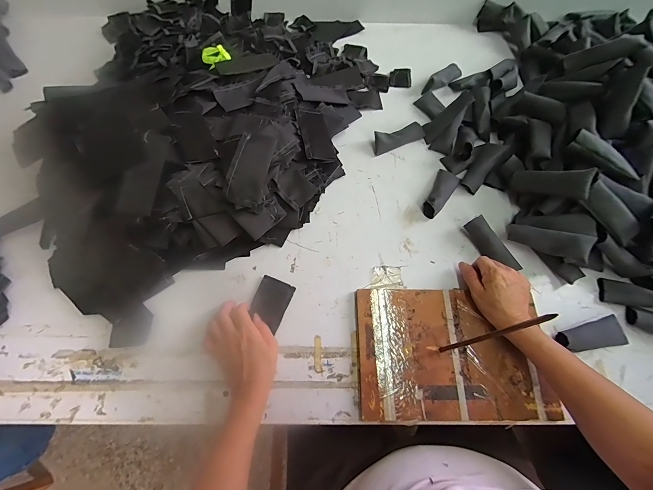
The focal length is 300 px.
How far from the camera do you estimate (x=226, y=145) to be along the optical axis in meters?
0.449

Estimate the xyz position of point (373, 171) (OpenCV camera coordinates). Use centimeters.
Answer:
(9.0, -14.0, 56.7)

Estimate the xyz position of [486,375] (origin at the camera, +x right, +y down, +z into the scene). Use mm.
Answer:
(225, 183, 418)

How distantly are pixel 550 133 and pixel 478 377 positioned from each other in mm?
429

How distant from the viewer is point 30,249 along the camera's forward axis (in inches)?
18.91

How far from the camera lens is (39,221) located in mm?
494

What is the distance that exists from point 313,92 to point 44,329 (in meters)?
0.597

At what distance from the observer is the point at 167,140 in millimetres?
418

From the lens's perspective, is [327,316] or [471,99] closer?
[327,316]

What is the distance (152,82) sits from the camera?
1.591 ft

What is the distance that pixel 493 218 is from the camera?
0.521 m

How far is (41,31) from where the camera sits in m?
0.688

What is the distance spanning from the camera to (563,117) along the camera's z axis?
509 millimetres

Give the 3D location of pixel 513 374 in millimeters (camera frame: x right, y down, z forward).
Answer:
(263, 183, 418)

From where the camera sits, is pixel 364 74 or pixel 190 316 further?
pixel 364 74

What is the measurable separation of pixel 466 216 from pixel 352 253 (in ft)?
0.710

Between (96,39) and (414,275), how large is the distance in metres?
0.895

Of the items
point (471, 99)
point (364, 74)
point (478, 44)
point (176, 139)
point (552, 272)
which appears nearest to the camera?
point (176, 139)

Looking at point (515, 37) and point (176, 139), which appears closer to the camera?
point (176, 139)

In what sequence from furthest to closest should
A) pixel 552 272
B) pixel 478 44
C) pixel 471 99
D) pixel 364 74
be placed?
pixel 478 44 → pixel 364 74 → pixel 471 99 → pixel 552 272

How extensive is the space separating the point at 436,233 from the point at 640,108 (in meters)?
0.358

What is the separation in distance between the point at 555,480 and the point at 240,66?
50.91 inches

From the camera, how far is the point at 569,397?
36.0 centimetres
